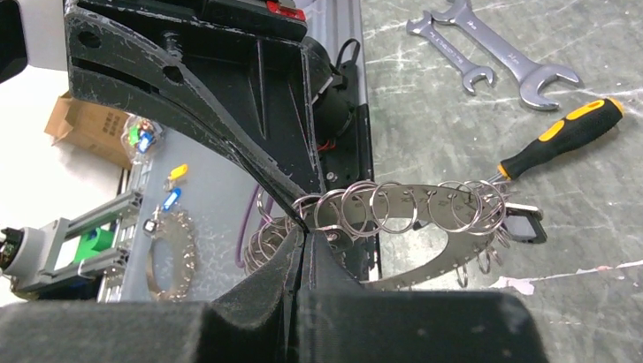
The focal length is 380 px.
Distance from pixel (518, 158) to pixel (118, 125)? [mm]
around 2757 millimeters
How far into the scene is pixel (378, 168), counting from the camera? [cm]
around 45.0 centimeters
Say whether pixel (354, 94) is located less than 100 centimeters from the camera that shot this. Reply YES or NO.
YES
